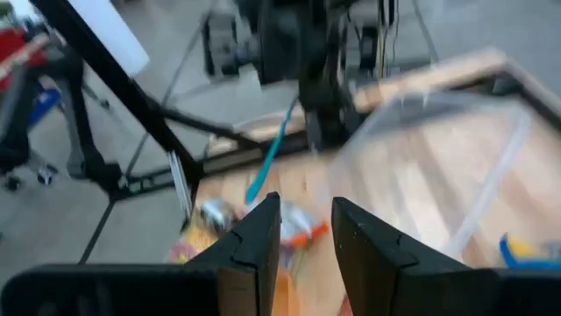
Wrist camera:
From the spot at pixel (207, 145), how far is the spot at pixel (378, 233) in millimetres? about 758 mm
For the spot at pixel (498, 222) and the spot at pixel (14, 270), which is farther from the camera? the spot at pixel (14, 270)
Camera-to-spot at pixel (378, 233) range in millimetres? about 74 mm
Estimate, in the real 3D scene, the distance from the spot at pixel (81, 54) to the spot at pixel (498, 222). I need it in millimetres. about 726 mm
How far into the scene is the spot at pixel (48, 194), counting from the camera in millimetres? about 2653 mm
